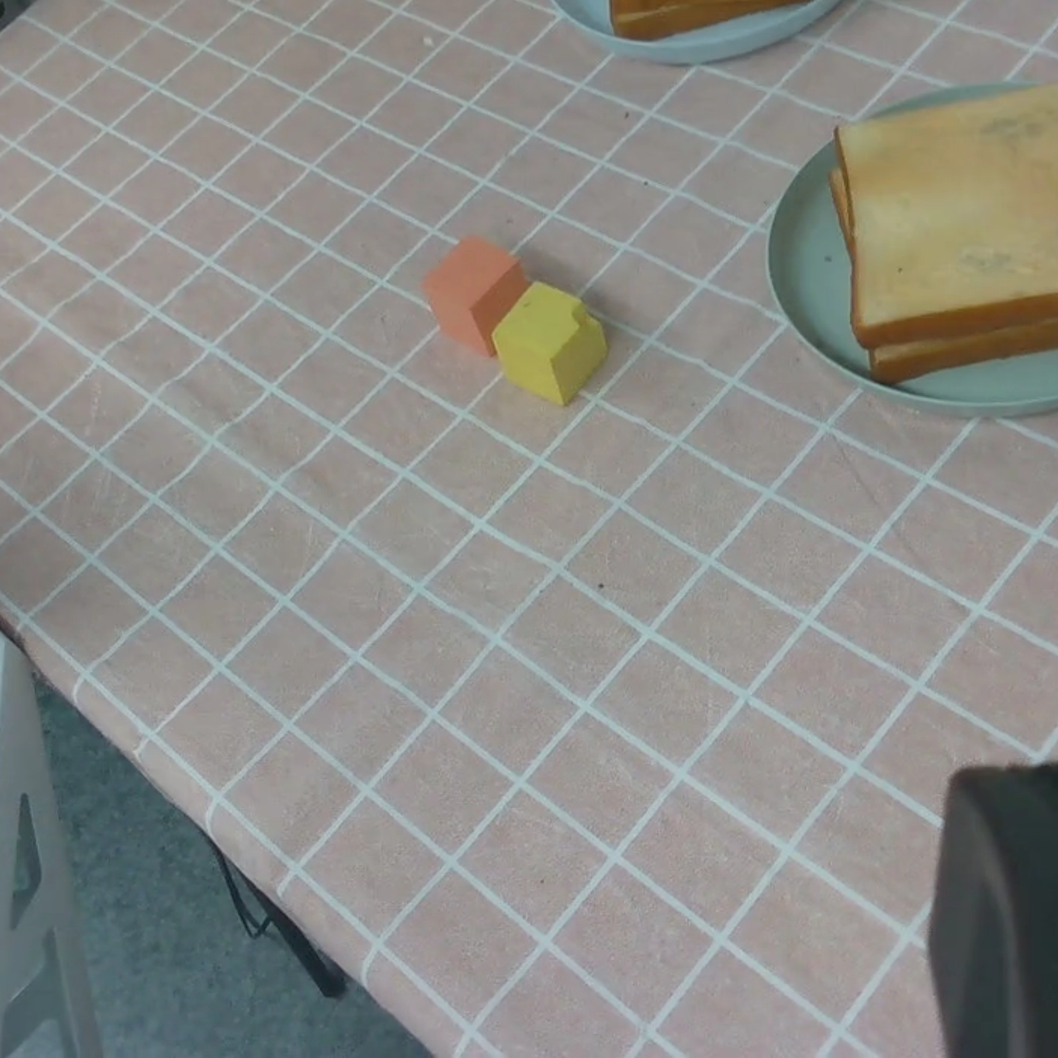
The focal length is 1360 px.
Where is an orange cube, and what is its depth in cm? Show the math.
Location: (472, 287)
Edges: (450, 334), (495, 245)
Span in pixels = sqrt((495 - 450)**2 + (334 - 245)**2) = 100 px
True span ~ 4.7 cm
Depth = focal length * true span / span in pixels = 1360 * 4.7 / 100 = 63.9 cm
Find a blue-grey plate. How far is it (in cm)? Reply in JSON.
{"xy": [767, 27], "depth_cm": 69.6}
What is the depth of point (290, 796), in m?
0.554
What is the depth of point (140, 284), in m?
0.754
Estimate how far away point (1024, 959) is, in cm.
8.7
